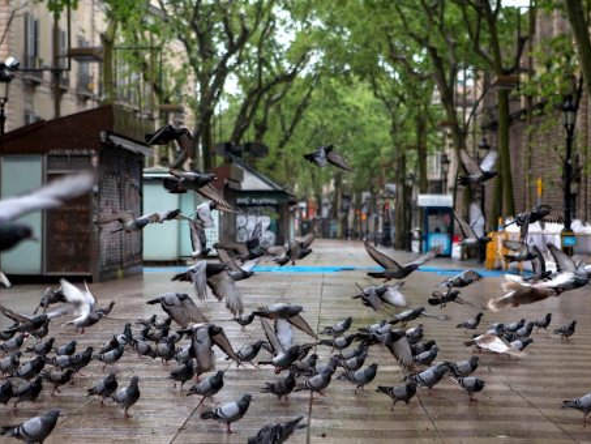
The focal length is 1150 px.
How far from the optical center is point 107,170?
25.9 metres

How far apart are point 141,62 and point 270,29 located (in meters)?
5.82

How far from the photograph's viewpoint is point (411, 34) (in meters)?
39.7

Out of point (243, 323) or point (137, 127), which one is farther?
point (137, 127)

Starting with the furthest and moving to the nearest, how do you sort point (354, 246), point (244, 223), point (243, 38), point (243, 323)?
point (354, 246)
point (244, 223)
point (243, 38)
point (243, 323)

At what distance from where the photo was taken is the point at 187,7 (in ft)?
124

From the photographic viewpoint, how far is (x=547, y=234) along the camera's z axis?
102 feet

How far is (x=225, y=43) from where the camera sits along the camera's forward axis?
135 ft

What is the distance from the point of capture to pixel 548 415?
8.65m

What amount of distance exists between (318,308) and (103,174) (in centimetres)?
887

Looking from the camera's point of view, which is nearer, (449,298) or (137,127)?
(449,298)

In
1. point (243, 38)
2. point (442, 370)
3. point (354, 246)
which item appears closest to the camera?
point (442, 370)

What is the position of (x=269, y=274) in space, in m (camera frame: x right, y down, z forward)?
(-0.70, 1.42, 30.90)

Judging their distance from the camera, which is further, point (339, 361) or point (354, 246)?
point (354, 246)

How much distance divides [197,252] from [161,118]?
106 ft

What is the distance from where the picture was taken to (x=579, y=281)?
10333 mm

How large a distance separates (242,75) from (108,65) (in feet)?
59.8

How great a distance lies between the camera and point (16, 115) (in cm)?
5037

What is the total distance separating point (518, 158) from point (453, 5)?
20.4m

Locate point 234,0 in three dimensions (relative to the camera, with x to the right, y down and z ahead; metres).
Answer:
(-1.99, -7.19, 37.48)

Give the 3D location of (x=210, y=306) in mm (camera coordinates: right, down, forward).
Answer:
(-1388, 1377, 18877)

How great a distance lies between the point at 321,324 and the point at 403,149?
45427 mm

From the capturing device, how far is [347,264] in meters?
38.2
